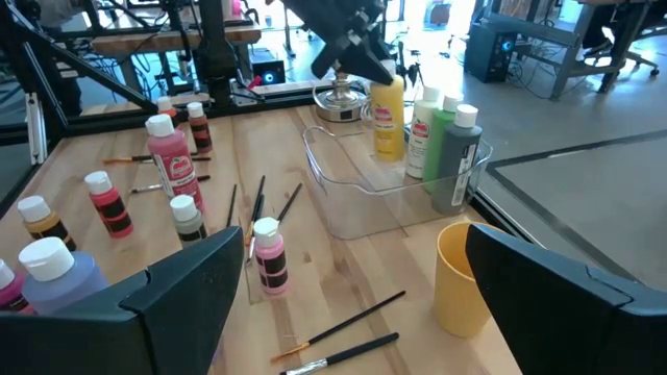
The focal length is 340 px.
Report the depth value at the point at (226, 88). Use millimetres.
823

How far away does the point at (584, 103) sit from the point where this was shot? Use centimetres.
295.5

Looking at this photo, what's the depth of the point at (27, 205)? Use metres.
0.401

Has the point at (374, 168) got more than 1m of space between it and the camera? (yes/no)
No

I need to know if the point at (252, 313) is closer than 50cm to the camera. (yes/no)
Yes

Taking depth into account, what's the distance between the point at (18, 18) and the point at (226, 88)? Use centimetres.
38.9

